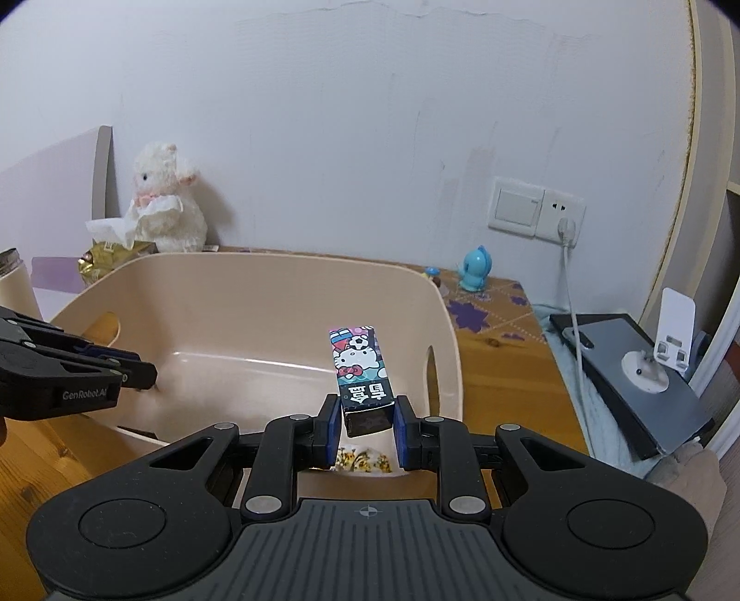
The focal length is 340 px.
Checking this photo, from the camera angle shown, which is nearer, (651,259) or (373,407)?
(373,407)

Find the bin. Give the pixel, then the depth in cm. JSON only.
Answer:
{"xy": [278, 261], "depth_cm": 29.9}

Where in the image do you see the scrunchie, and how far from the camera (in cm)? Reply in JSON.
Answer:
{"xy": [363, 458], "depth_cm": 25.4}

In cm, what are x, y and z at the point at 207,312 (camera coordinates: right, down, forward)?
(-16.4, -1.2, 32.9)

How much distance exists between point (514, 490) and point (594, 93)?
634mm

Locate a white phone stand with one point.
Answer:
(666,347)

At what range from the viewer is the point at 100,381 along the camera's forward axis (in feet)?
0.42

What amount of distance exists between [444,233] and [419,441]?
20.75 inches

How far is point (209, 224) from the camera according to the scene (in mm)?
625

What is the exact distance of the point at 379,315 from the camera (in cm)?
31.2

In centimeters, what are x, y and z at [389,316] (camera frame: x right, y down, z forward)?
(2.0, -0.7, 30.8)

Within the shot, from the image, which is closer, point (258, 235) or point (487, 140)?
point (487, 140)

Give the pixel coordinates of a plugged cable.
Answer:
[567,269]

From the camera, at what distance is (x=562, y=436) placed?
0.29 m

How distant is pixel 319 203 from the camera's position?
22.78 inches

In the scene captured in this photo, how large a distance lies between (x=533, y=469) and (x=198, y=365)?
34.9cm

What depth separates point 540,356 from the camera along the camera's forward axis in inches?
15.70

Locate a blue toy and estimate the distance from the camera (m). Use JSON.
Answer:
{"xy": [474, 273], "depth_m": 0.517}

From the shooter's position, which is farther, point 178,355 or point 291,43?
point 291,43

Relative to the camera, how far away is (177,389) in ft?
1.01

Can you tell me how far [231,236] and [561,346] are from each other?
640 millimetres

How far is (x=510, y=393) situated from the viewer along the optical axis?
0.34m

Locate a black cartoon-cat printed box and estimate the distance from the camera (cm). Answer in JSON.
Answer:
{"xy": [359, 365], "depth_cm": 14.9}
